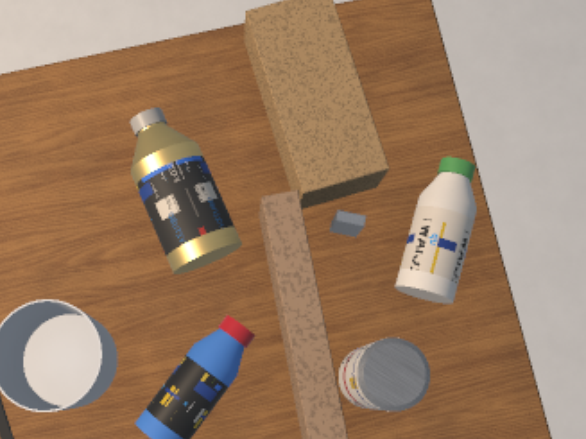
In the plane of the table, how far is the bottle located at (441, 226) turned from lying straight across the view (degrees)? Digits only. 74
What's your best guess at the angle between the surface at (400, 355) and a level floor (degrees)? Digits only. 1
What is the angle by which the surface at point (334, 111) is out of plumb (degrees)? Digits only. 90
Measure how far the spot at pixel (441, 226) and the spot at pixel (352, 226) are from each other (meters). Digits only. 0.074
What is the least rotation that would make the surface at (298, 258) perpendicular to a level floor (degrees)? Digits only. 90
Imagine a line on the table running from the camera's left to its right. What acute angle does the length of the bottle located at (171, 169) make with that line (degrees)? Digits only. 66
